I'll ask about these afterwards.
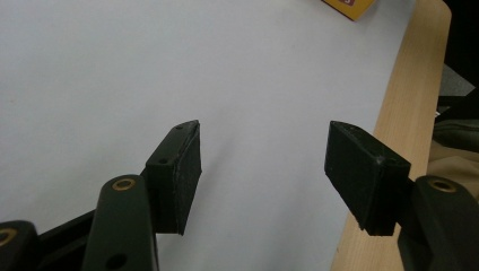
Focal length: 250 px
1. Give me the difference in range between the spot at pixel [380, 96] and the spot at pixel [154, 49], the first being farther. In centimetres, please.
about 4.8 centimeters
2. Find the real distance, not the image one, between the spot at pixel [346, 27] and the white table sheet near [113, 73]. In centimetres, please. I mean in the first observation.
about 22.1 centimeters
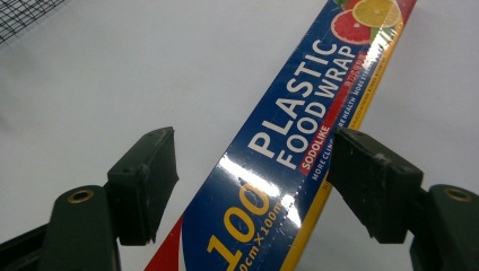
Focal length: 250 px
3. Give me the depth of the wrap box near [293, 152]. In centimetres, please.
about 11.3 centimeters
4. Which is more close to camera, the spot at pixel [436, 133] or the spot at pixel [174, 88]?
the spot at pixel [436, 133]
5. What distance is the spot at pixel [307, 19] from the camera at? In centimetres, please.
about 24.1 centimeters
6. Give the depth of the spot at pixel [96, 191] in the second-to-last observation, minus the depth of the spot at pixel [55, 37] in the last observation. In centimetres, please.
-13.4 centimeters
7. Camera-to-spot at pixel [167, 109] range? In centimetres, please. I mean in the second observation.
about 20.4 centimeters
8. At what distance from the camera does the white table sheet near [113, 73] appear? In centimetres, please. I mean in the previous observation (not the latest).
about 16.2 centimeters
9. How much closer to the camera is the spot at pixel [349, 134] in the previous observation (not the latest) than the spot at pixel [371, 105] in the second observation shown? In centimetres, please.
9.6 centimeters
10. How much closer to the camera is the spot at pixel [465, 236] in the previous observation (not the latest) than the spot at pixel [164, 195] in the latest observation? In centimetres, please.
3.2 centimeters
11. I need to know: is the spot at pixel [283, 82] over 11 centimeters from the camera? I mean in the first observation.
yes
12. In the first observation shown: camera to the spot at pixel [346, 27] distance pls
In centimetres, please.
about 24.7 centimeters
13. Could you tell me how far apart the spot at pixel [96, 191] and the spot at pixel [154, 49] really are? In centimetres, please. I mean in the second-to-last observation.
about 10.4 centimeters
